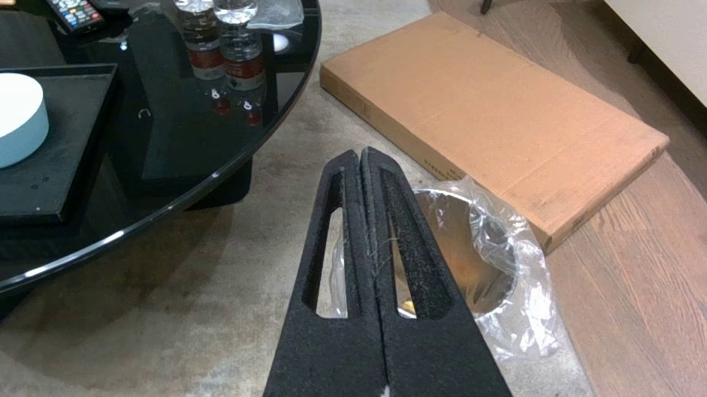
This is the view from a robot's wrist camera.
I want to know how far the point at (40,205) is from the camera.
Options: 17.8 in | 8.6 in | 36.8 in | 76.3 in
17.8 in

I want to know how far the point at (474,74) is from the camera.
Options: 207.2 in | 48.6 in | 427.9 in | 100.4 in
48.6 in

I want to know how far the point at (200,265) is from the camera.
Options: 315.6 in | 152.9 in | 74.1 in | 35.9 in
35.9 in

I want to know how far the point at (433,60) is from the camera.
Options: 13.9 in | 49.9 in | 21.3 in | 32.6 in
49.9 in

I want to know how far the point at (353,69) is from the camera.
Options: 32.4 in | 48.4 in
48.4 in

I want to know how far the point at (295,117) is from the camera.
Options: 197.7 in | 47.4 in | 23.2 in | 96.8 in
47.4 in

